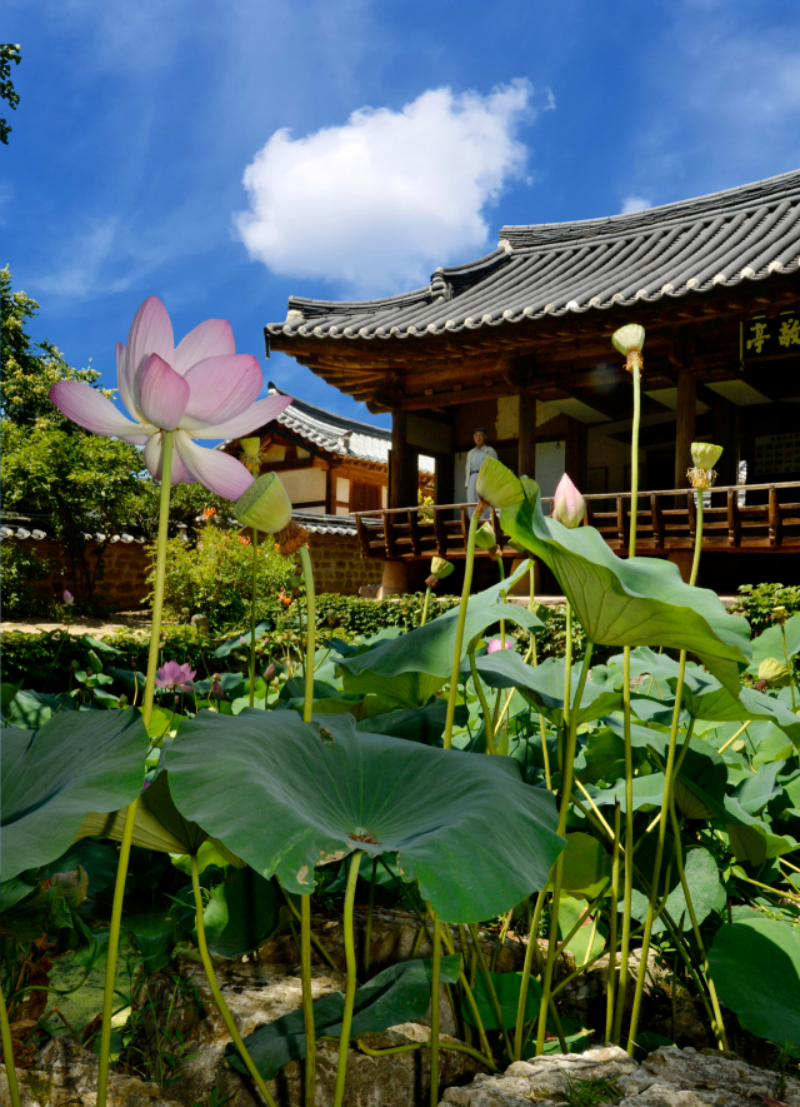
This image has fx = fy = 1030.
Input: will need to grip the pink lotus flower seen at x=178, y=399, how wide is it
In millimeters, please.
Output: 243
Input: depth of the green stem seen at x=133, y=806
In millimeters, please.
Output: 1121
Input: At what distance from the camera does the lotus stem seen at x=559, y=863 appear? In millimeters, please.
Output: 1409
